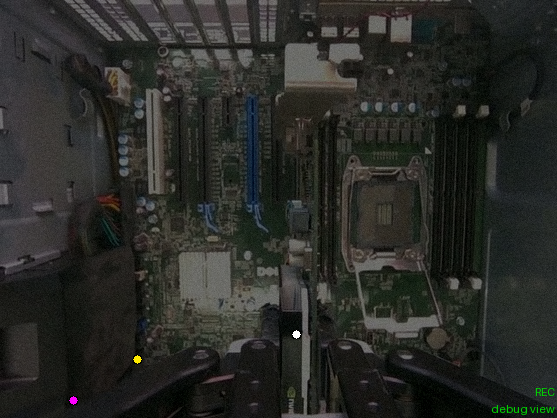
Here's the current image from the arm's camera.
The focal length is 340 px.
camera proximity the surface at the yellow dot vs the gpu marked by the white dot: the gpu marked by the white dot
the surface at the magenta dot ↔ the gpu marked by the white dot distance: 0.16 m
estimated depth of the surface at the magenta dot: 0.20 m
